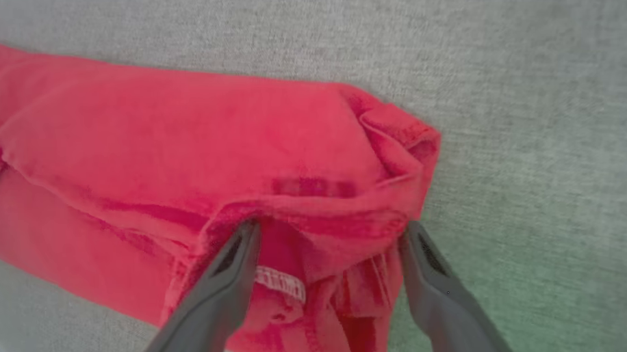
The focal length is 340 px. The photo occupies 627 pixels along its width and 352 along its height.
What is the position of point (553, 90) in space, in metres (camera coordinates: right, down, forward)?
(0.079, -0.028, 0.108)

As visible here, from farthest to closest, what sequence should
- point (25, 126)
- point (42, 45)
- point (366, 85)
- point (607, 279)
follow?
point (42, 45) → point (25, 126) → point (366, 85) → point (607, 279)

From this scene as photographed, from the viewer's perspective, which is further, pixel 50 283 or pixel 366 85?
pixel 50 283

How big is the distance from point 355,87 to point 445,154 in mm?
44

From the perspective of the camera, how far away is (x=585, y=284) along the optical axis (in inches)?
3.95

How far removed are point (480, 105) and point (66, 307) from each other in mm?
257

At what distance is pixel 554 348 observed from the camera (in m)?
0.103

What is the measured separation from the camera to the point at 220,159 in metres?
0.133

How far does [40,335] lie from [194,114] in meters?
0.204

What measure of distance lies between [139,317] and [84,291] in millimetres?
41

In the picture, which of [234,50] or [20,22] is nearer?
[234,50]

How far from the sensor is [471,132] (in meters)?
0.116

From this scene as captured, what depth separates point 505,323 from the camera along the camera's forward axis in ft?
0.355

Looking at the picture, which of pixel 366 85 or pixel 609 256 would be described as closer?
pixel 609 256

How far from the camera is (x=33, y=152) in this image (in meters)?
0.179

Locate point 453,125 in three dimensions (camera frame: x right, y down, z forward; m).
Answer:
(0.050, -0.018, 0.118)

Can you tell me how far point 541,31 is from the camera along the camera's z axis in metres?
0.111

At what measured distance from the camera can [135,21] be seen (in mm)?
192

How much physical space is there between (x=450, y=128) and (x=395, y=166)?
29mm

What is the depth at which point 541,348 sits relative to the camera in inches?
4.10

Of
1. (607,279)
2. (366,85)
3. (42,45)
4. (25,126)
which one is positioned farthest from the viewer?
(42,45)

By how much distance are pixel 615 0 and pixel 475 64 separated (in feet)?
0.155

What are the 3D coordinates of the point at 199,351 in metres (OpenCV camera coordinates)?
(-0.022, 0.034, 0.065)
